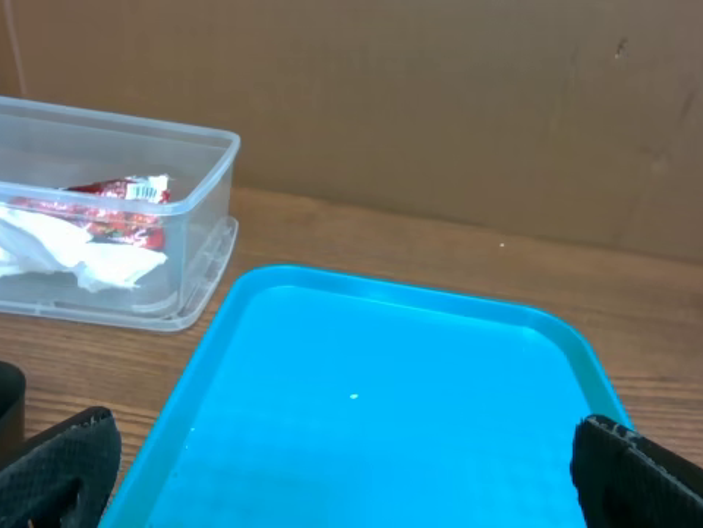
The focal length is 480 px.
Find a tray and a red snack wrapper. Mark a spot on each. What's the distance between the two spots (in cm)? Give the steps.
Tray: at (381, 402), depth ≈ 32.7 cm
Red snack wrapper: at (117, 226), depth ≈ 32.0 cm
Offset across the image ≈ 21.5 cm
Depth offset = 32.7 − 32.0 = 0.7 cm
Straight-line distance = √(offset across the image² + depth offset²) = √(21.5² + 0.7²) = 21.5 cm
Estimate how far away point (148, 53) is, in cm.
53.9
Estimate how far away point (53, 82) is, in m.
0.56
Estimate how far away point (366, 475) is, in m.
0.28
